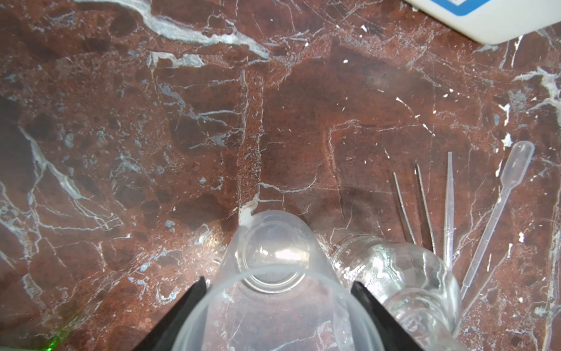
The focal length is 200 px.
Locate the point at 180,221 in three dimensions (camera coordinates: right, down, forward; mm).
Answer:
(-73, 31, 149)

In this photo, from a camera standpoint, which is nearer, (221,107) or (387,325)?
(387,325)

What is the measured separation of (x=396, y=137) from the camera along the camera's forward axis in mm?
162

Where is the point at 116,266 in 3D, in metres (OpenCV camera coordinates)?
(-0.119, 0.061, 0.146)

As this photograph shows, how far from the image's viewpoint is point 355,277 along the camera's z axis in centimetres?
12.9

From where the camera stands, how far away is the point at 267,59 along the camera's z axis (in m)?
0.146

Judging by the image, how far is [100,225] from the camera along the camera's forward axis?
0.143m

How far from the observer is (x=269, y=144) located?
0.497 feet

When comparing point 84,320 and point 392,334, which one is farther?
point 84,320

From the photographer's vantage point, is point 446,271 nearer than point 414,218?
Yes

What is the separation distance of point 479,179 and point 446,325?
0.125 meters

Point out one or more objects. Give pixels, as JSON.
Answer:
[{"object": "clear beaker", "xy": [281, 247]}]

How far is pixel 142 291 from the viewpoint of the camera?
15.0 centimetres

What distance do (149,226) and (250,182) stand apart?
0.079m

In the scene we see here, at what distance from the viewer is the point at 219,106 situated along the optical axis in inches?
5.71

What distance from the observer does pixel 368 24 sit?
0.498 ft

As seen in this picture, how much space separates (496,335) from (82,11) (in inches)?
16.01

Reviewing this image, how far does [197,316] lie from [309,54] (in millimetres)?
160
